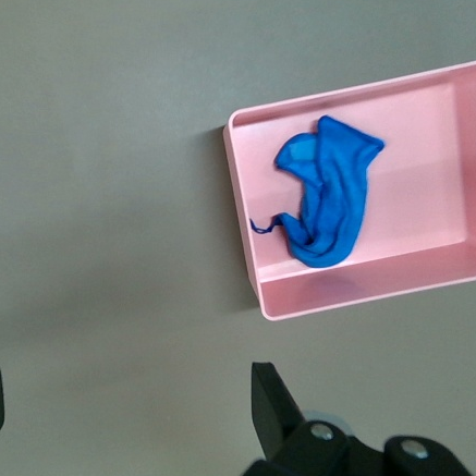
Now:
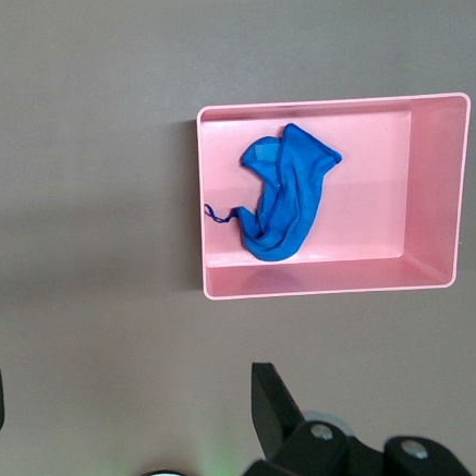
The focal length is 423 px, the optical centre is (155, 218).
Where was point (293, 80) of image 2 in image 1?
[319, 69]
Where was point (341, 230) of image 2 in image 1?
[394, 222]
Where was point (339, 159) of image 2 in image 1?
[382, 146]
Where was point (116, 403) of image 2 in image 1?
[176, 446]
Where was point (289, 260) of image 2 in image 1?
[344, 263]
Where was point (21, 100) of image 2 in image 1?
[30, 135]
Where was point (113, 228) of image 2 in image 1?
[148, 256]
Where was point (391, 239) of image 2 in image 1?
[451, 223]
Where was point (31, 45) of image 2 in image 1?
[33, 75]
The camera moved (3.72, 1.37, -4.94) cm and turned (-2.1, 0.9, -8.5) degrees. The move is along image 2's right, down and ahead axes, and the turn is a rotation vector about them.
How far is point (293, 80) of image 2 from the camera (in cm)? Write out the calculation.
In image 1: (319, 69)
Lens distortion: small
With the camera's turn undone = (319, 69) rotated by (2.1, -0.9, 8.5) degrees = (335, 78)
Shift in x = 335 - 293 = 42 px
Pixels from centre = 335 - 155 = 180 px
Depth = (focal length * move right - pixels from centre * move ahead) / shift = (423 * 3.72 - 180 * (-4.94)) / 42 = (1573.56 - (-889.2)) / 42 = 2462.76 / 42 = 58.6 cm
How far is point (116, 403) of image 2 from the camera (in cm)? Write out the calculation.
In image 1: (176, 446)
Lens distortion: small
With the camera's turn undone = (176, 446) rotated by (2.1, -0.9, 8.5) degrees = (137, 427)
Shift in y = 427 - 403 = 24 px
Pixels from centre = 427 - 218 = 209 px
Depth = (focal length * move down - pixels from centre * move ahead) / shift = (423 * 1.37 - 209 * (-4.94)) / 24 = (579.51 - (-1032.46)) / 24 = 1611.97 / 24 = 67.2 cm
